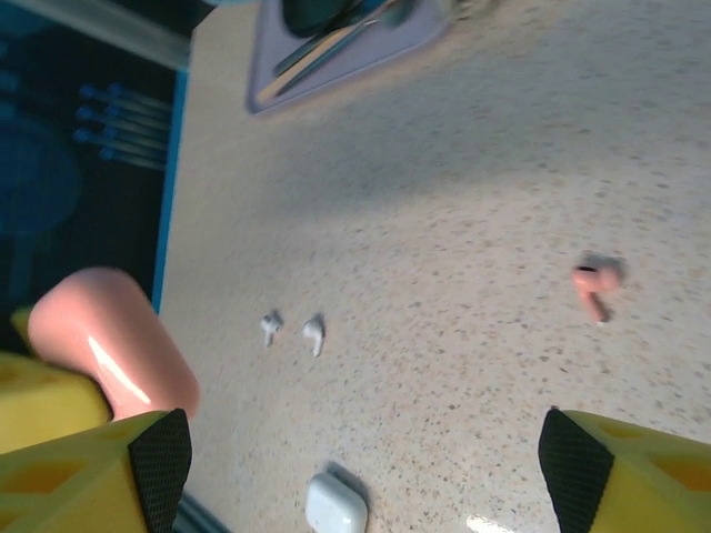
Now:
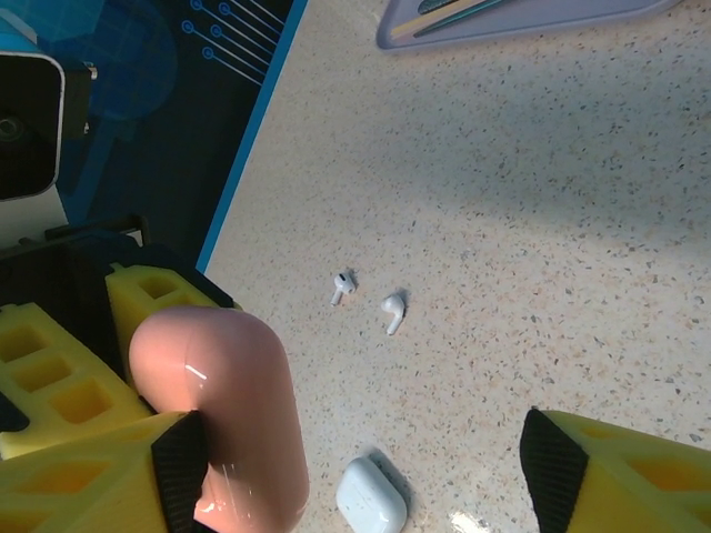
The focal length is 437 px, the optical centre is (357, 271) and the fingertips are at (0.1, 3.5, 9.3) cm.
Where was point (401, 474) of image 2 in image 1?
[355, 476]
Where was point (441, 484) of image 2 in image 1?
[387, 471]
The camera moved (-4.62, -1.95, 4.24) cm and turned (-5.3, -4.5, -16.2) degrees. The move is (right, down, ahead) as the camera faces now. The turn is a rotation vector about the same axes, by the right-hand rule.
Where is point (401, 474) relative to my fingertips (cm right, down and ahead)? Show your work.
Match in image 1: (355, 476)
Lens distortion: small
With the camera's turn undone = (355, 476) rotated by (5.3, 4.5, 16.2) degrees = (339, 425)
Shift in x = 339 - 401 = -62 px
Pixels from centre = 339 - 357 = -18 px
Depth = (focal length * move right - pixels from centre * move ahead) / shift = (437 * (-4.62) - (-18) * 4.24) / (-62) = (-2018.94 - (-76.32)) / (-62) = -1942.62 / (-62) = 31.3 cm
Right of the camera ≈ 3.2 cm
Down from the camera ≈ 14.7 cm
From the fingertips = (right, down, depth) - fingertips = (3.2, 14.7, 31.3) - (0.1, 3.5, 9.3) = (3.1, 11.2, 22.0) cm
Would closing now pinch that exact spot? no
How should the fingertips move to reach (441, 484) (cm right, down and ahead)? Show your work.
Match in image 1: (387, 471)
Lens distortion: small
With the camera's turn undone = (387, 471) rotated by (5.3, 4.5, 16.2) degrees = (370, 430)
Shift in x = 370 - 441 = -71 px
Pixels from centre = 370 - 357 = 13 px
Depth = (focal length * move right - pixels from centre * move ahead) / shift = (437 * (-4.62) - 13 * 4.24) / (-71) = (-2018.94 - 55.12) / (-71) = -2074.06 / (-71) = 29.2 cm
Right of the camera ≈ 5.7 cm
Down from the camera ≈ 14.5 cm
From the fingertips = (right, down, depth) - fingertips = (5.7, 14.5, 29.2) - (0.1, 3.5, 9.3) = (5.6, 11.0, 19.9) cm
Would closing now pinch that exact spot? no
